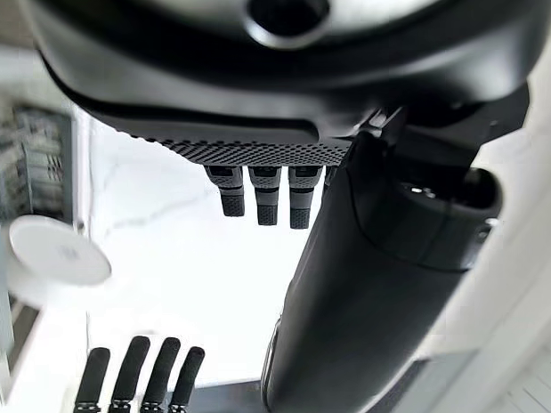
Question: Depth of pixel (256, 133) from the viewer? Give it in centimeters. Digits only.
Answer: 7

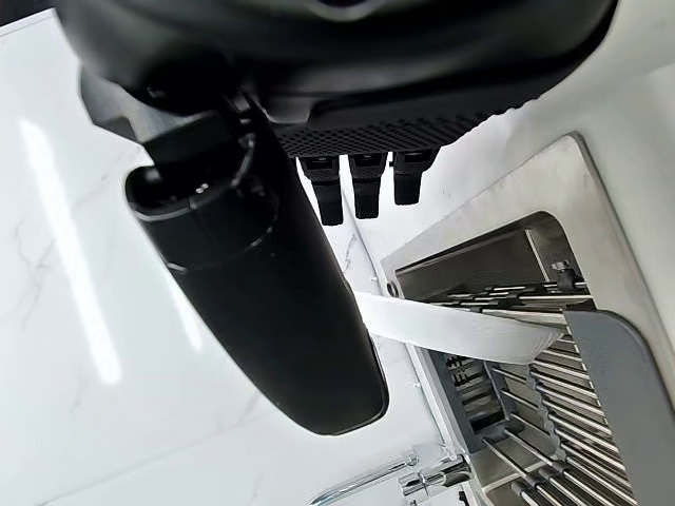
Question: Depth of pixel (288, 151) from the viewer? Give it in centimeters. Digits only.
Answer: 9

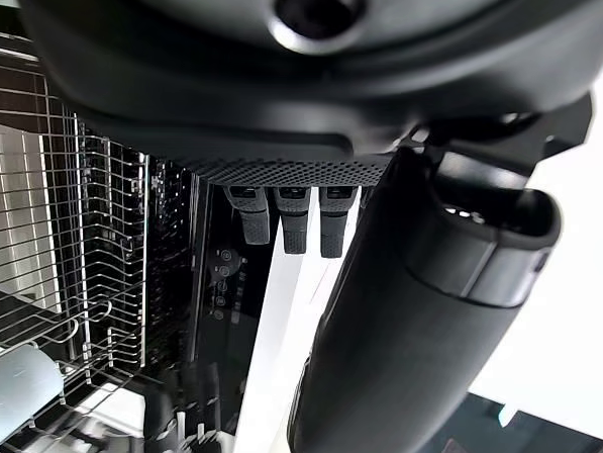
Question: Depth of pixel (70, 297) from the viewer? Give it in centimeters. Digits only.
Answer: 52

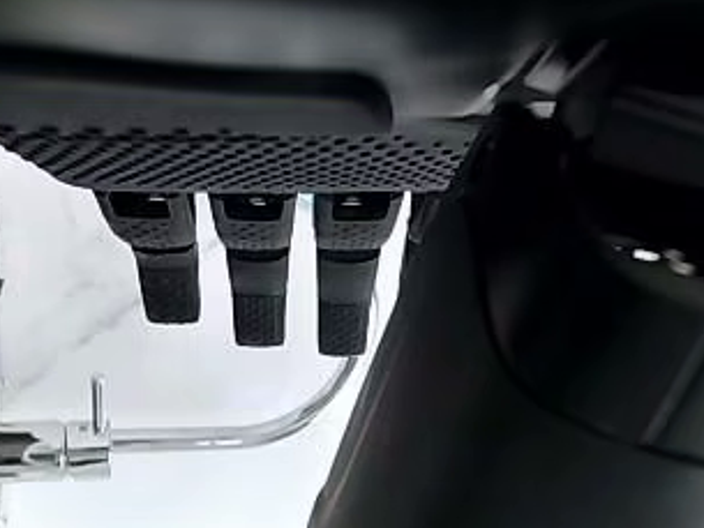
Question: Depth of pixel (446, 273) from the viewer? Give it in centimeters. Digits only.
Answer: 7

